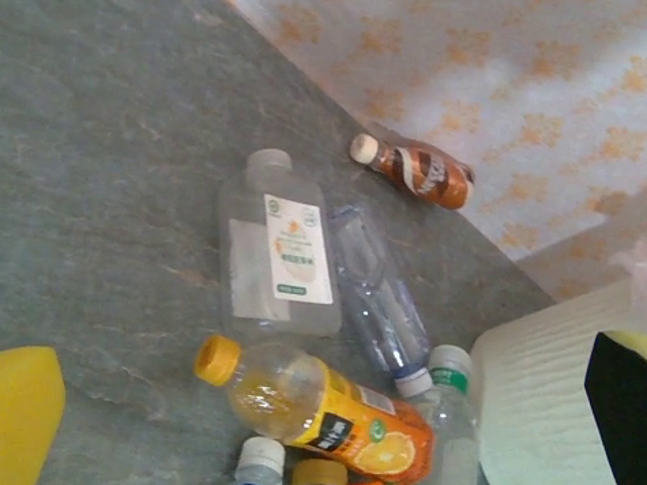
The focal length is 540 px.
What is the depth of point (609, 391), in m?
0.085
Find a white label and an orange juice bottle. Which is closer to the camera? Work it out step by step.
White label: at (297, 249), depth ≈ 43.3 cm
Orange juice bottle: at (285, 393), depth ≈ 36.4 cm
Compare the depths: 36.4 < 43.3
Closer to the camera: orange juice bottle
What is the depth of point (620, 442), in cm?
8.2
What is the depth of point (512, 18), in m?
0.553
